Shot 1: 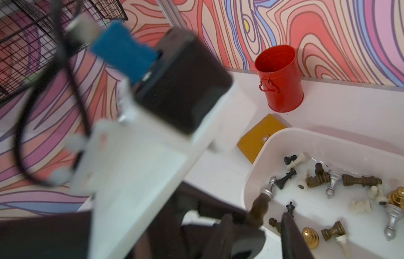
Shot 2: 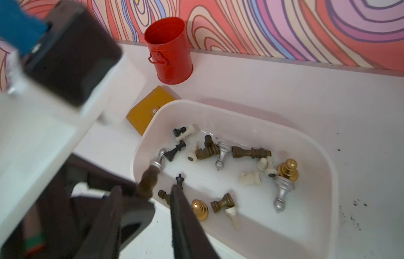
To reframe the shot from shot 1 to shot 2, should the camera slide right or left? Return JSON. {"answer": "right"}
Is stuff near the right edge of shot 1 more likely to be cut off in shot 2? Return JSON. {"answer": "no"}
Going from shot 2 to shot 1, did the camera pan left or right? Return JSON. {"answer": "left"}
